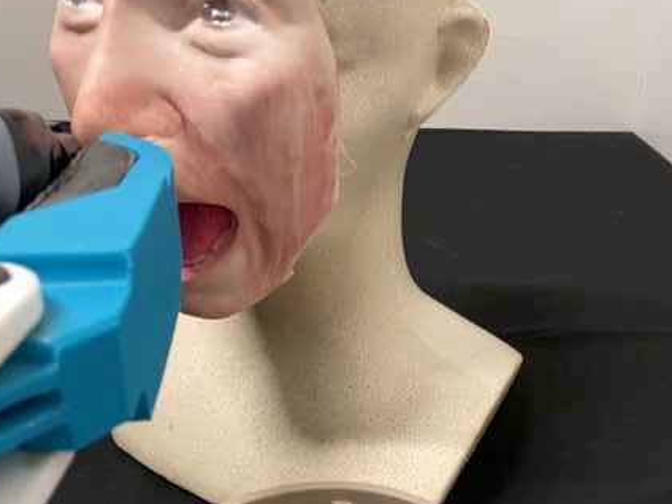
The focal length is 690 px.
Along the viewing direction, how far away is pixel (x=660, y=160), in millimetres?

approx. 911 mm

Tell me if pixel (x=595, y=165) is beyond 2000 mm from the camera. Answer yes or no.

no

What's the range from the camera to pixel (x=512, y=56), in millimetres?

approx. 1049 mm

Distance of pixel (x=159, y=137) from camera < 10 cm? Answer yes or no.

no

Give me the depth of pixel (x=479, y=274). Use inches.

approx. 24.5 in

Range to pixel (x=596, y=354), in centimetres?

approx. 50.0 cm

